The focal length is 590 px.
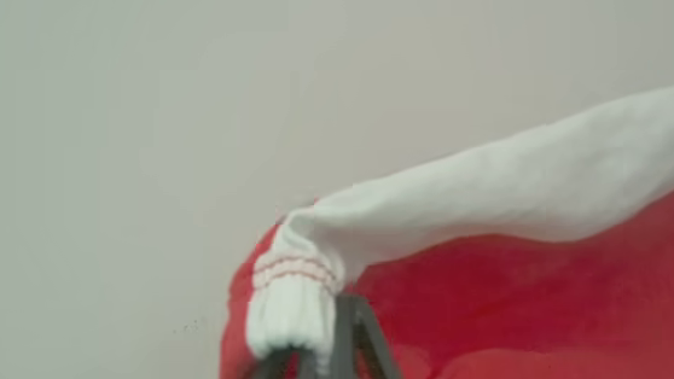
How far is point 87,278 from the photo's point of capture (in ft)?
0.90

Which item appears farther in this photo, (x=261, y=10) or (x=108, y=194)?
(x=261, y=10)

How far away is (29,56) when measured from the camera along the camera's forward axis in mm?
270

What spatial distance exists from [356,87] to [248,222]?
0.11m

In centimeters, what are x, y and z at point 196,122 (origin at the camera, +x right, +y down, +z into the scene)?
(-7.1, -3.3, 29.8)

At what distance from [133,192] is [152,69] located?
0.06 meters

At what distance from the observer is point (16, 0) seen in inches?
10.73

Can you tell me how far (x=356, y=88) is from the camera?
14.00 inches

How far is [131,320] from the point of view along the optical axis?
0.934ft

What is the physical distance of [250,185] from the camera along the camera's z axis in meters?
0.31

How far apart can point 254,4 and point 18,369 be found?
0.722ft

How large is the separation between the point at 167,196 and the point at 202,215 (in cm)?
2.0

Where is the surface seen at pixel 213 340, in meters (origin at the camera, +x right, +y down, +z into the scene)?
(-0.067, 0.081, 0.308)

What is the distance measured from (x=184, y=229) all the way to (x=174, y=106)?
2.41 inches

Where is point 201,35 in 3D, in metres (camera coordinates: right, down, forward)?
(-0.070, -0.079, 0.309)

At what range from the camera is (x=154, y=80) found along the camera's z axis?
29.4 cm

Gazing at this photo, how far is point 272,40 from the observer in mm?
328

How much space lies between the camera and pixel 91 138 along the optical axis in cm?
27.1

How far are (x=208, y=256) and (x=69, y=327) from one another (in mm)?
75
